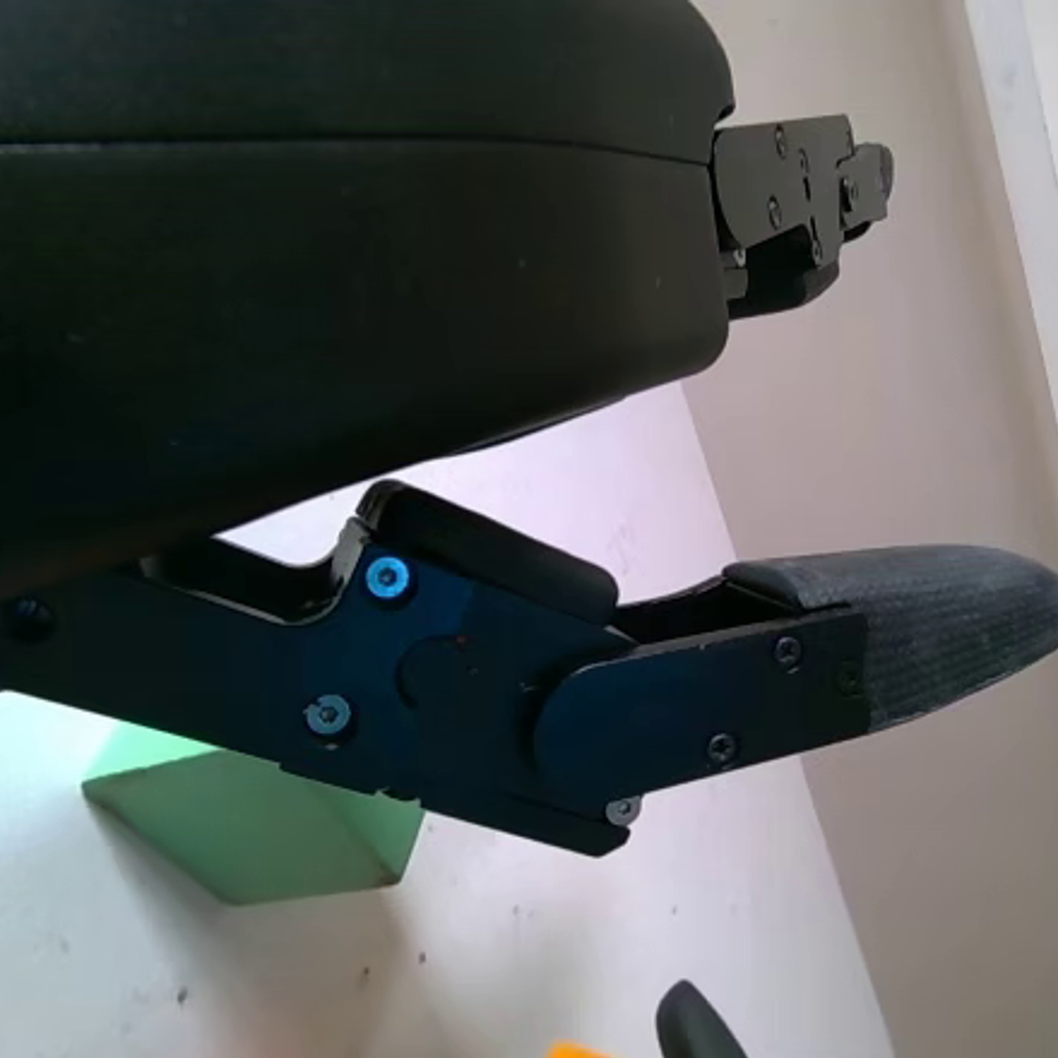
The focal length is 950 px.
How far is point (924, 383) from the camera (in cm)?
57.0
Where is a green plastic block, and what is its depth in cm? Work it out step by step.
Position in the image: (256, 830)
Endpoints: (86, 785), (399, 877)
Size in pixels = sqrt((399 - 86)^2 + (877 - 785)^2) = 326 px
Actual size ≈ 5.9 cm
Depth = focal length * actual size / size in pixels = 950 * 5.9 / 326 = 17.2 cm
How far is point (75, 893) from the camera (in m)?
0.164
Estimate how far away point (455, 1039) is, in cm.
25.2
